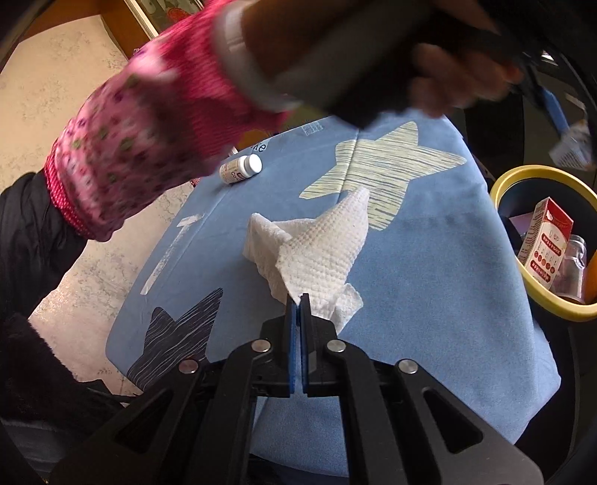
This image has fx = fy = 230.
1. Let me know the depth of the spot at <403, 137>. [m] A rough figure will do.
The spot at <403, 137> sits about 0.28 m away.
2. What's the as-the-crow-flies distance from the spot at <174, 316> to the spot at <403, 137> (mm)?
~396 mm
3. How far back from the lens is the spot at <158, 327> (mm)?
Around 251 mm.
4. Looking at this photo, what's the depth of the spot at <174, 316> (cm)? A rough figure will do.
Roughly 25 cm from the viewpoint.
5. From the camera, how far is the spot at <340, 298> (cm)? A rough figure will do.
Its depth is about 15 cm.
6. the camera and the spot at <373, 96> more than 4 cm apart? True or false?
true
